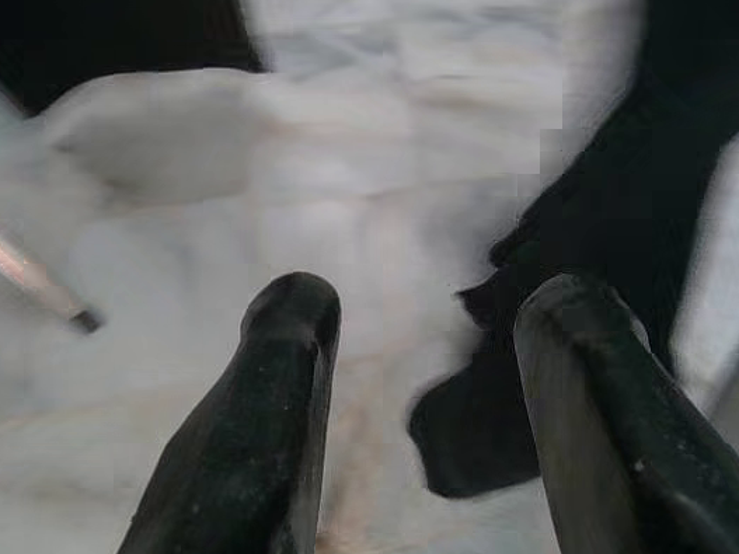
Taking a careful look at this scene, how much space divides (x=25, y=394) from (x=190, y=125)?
49.4 centimetres

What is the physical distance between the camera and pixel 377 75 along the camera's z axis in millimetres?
981

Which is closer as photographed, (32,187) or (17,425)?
(17,425)

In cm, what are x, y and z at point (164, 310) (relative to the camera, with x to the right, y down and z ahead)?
(-29.9, 4.9, 82.4)

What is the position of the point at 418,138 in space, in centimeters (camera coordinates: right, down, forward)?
(8.2, -22.9, 92.3)

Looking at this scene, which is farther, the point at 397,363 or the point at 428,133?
the point at 428,133

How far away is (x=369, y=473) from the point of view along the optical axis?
2.301 feet

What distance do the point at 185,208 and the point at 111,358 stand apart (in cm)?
25.2

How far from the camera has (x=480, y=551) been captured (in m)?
0.650

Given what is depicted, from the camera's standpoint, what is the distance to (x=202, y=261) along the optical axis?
2.784 feet

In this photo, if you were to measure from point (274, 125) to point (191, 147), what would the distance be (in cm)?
14.4

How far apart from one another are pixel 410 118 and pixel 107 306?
1.846ft

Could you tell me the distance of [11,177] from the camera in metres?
0.929

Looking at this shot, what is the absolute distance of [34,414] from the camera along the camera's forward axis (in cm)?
79.3

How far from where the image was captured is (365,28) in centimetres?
104.2

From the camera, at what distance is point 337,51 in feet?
3.325

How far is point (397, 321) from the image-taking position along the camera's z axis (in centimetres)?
80.0

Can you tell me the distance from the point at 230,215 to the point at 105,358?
278mm

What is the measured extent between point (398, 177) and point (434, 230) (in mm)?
109

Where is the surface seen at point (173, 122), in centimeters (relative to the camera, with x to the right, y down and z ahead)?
(-33.6, -26.5, 96.7)
